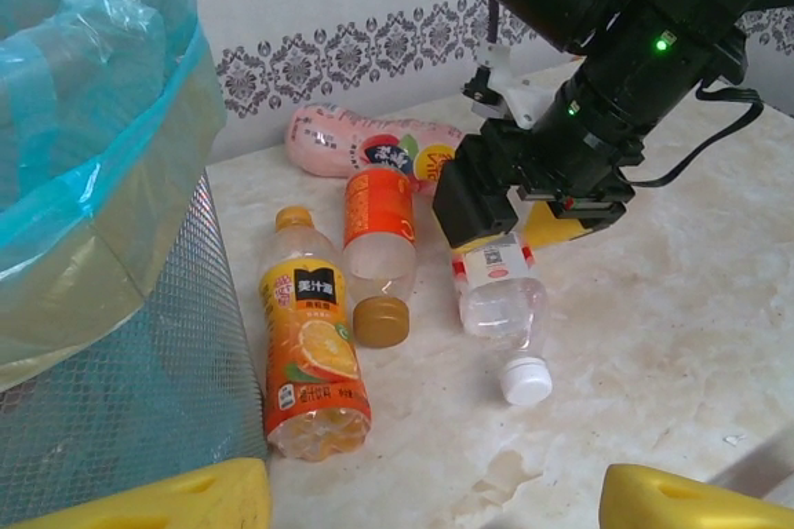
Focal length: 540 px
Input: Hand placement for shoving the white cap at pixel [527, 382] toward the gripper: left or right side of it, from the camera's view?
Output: right
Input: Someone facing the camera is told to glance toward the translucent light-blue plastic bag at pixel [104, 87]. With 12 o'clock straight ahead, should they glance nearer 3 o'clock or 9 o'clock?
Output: 3 o'clock
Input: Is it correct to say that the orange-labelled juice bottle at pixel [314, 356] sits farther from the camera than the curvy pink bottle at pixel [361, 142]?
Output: no
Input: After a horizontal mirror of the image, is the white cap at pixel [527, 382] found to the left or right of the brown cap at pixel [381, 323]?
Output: left
